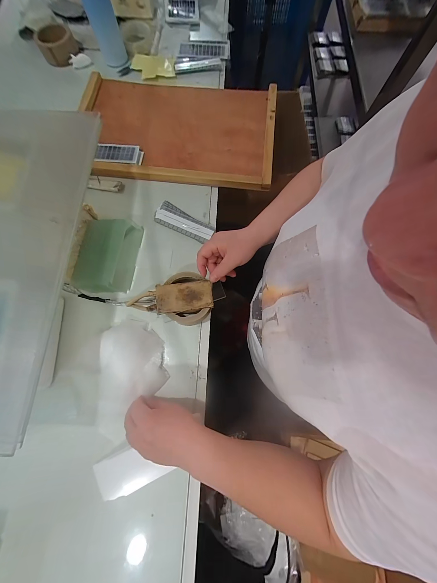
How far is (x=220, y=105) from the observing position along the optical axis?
22.06 inches

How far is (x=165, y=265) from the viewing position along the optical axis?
46.3 centimetres

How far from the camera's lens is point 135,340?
39.8 cm

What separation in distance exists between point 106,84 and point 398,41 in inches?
36.75

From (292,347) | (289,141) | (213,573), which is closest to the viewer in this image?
(292,347)

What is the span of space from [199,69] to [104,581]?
1.068m

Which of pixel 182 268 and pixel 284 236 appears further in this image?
pixel 182 268

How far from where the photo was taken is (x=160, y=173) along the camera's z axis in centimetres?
48.9

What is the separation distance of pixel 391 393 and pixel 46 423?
1.632 ft

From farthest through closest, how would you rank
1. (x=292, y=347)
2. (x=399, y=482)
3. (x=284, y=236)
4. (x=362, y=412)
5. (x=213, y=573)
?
(x=213, y=573) → (x=284, y=236) → (x=292, y=347) → (x=362, y=412) → (x=399, y=482)

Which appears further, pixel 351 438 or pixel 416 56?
pixel 416 56

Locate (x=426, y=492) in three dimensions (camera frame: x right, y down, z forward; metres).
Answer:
(0.152, 0.147, 0.161)

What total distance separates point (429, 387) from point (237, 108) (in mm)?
667

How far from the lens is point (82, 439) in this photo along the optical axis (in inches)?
14.59

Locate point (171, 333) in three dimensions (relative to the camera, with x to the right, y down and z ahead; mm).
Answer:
(-89, 79, 414)

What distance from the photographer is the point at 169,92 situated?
0.587 metres

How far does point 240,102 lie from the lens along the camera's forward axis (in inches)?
21.77

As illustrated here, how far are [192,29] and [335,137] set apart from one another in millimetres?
682

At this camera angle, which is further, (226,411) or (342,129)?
(342,129)

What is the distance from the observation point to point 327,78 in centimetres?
109.7

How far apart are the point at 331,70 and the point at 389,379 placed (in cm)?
153.0

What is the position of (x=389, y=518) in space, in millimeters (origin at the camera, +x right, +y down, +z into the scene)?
(151, 200, 194)

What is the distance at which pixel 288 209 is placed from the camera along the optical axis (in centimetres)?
38.7
